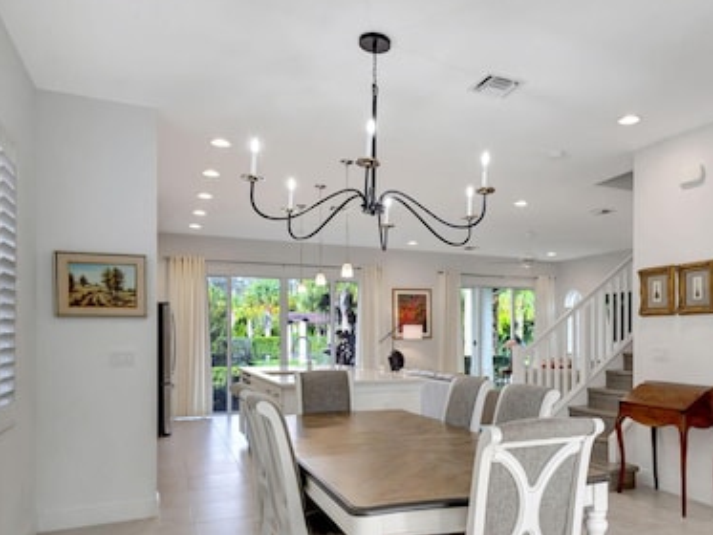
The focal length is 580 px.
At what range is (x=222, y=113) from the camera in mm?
4273

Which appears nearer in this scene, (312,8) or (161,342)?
(312,8)

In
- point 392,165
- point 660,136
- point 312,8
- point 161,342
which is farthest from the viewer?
point 161,342

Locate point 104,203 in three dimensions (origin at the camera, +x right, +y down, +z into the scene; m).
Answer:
(-1.57, -0.39, 4.08)

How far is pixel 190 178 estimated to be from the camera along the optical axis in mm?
6030

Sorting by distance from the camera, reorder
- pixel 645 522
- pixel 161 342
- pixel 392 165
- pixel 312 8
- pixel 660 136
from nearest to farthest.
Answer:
pixel 312 8
pixel 645 522
pixel 660 136
pixel 392 165
pixel 161 342

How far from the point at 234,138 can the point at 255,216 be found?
9.96 feet

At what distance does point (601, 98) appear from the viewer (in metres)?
3.61

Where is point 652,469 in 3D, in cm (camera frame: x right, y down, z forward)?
(234, 159, 421)

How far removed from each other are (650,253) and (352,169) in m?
2.73

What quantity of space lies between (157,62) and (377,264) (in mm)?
6791

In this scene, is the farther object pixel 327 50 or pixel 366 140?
pixel 366 140

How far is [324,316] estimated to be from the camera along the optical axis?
32.1 ft

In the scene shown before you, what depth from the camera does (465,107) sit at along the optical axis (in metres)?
3.90

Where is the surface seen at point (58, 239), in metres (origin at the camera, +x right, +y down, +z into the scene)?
(-1.81, -0.15, 4.00)

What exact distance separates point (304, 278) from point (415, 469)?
25.1 feet

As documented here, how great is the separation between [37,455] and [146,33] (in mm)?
2528

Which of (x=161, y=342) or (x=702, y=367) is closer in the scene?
(x=702, y=367)

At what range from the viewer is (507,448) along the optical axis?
156 cm

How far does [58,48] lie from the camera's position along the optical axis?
11.3ft

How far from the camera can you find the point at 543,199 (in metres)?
6.38

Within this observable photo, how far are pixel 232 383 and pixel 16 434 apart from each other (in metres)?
5.68

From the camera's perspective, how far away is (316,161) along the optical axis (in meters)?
5.32
